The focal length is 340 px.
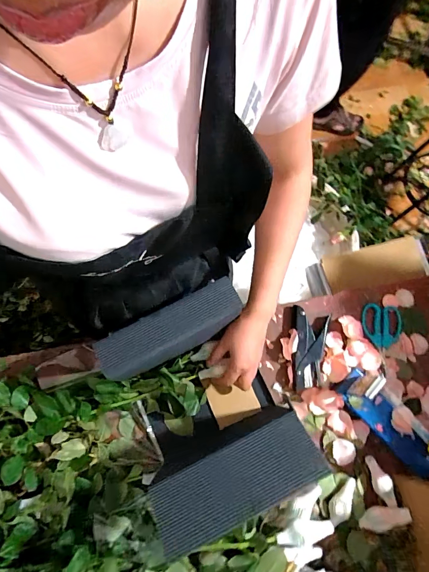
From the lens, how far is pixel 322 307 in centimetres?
68.8

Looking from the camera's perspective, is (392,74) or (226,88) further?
(392,74)

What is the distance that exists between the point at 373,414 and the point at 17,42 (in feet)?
2.218

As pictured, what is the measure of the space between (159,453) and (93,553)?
0.528 feet

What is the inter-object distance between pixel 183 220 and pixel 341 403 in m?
0.482

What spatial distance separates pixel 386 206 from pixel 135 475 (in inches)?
58.76

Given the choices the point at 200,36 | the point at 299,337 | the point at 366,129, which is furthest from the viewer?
the point at 366,129

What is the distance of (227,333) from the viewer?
56.8cm

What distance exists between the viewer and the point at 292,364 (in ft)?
2.095

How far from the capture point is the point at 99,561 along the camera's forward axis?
46.7cm

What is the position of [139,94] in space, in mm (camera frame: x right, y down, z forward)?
(-49, -125, 223)

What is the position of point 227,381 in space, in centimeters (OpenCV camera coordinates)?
(2.2, 15.9, 57.1)

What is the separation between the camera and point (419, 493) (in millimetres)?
551

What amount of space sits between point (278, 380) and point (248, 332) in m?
0.164

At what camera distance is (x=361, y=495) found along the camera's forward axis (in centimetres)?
59.8

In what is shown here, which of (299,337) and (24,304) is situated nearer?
(299,337)

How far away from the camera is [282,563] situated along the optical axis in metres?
0.470

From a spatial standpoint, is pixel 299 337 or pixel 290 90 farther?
pixel 299 337

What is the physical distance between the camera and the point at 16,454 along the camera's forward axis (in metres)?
0.559

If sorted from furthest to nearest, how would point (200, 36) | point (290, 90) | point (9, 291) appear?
point (9, 291), point (290, 90), point (200, 36)

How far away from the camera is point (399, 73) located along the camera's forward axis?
6.302ft

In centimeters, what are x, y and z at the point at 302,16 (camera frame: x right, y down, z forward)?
(6.7, -20.5, 25.9)

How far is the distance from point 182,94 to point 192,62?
0.066ft
